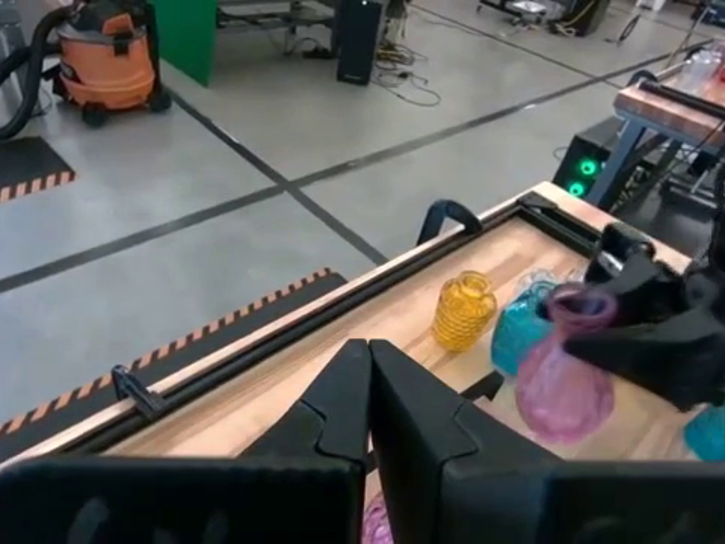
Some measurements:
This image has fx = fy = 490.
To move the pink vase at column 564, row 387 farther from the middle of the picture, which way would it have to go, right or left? right
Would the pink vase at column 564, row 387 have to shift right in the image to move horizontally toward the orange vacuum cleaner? no
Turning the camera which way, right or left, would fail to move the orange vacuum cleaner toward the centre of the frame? right
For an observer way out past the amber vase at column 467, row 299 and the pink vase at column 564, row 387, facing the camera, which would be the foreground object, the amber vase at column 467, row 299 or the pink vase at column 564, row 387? the amber vase
